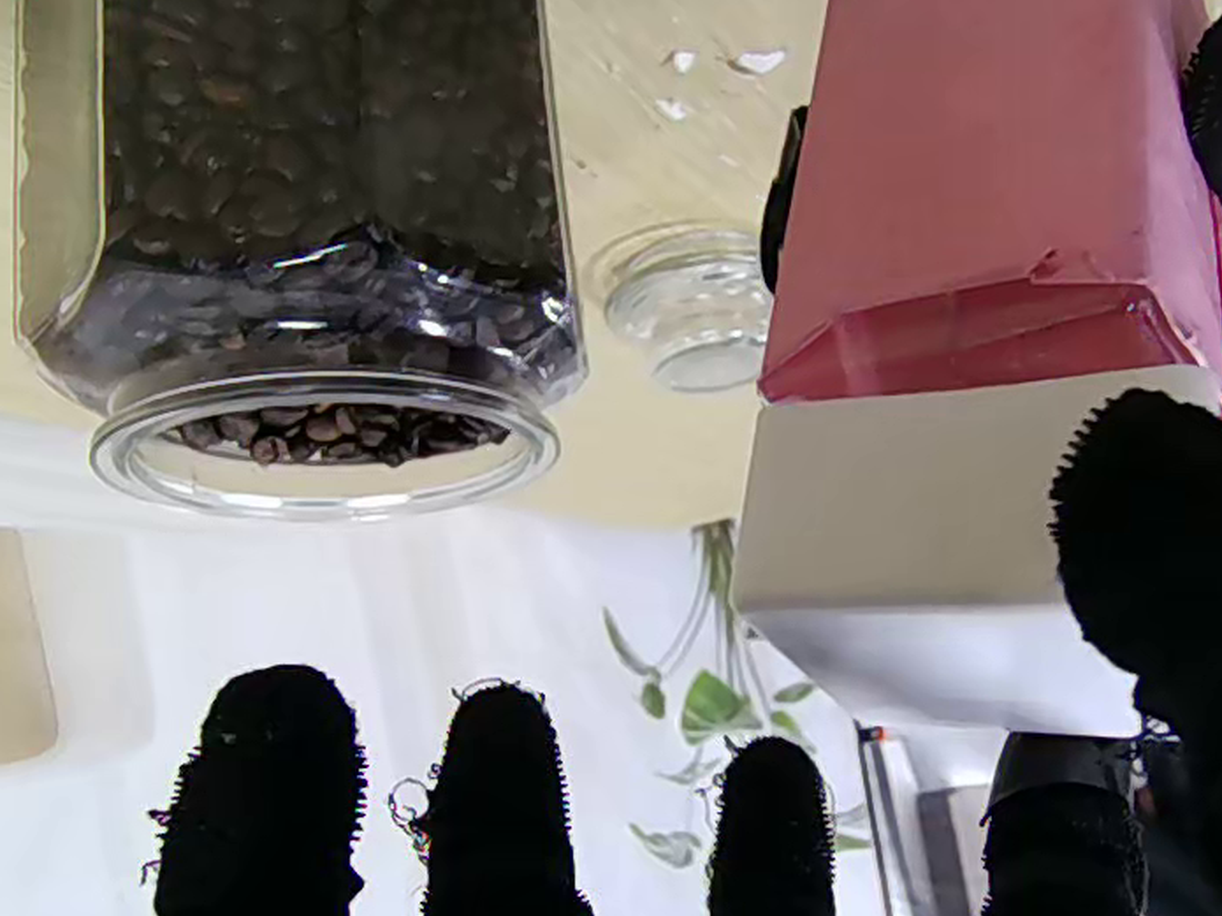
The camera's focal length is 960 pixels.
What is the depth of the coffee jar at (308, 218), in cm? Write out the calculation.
Real span: about 10.6 cm
Opposite edges: (18, 218), (561, 218)
Span in the image = 561 - 18 = 543 px
Distance = focal length * real span / span in the image = 960 * 10.6 / 543 = 18.7 cm
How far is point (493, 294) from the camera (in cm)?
19.3
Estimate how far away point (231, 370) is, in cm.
17.8
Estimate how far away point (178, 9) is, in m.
0.18
